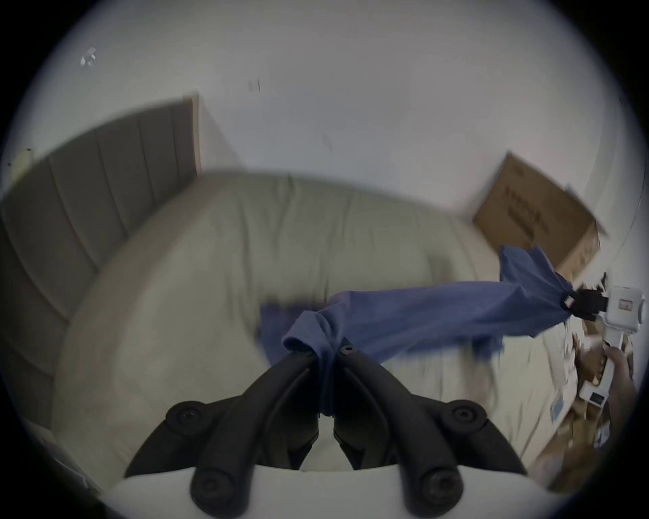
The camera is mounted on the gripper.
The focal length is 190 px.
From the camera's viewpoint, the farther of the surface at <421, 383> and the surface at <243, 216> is the surface at <243, 216>.
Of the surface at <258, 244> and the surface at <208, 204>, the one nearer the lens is the surface at <258, 244>.
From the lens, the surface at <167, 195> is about 52.6 cm away.
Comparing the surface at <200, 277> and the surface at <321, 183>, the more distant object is the surface at <321, 183>.
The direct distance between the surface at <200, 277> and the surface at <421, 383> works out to 44.9 cm.
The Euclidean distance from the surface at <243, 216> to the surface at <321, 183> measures 37.4 cm.
